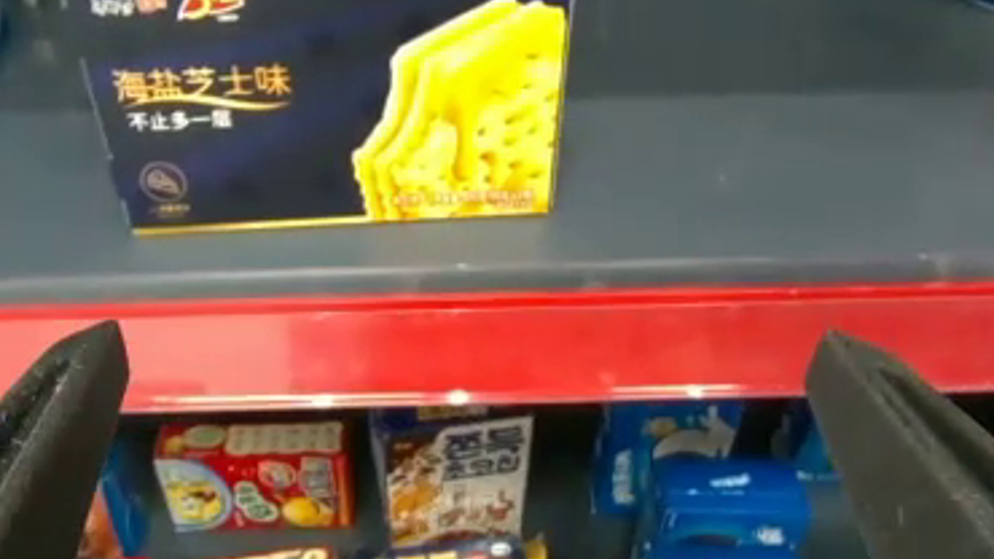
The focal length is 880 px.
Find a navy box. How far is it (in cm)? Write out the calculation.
Location: (323, 49)
Opposite edges: (84, 72), (562, 72)
Size in the image = 562 − 84 = 478 px
Real size ≈ 15.4 cm
Distance = focal length × real size ÷ size in the image = 880 × 15.4 ÷ 478 = 28.4 cm
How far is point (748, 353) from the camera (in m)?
0.31
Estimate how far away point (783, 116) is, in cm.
37.2
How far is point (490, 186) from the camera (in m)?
0.32
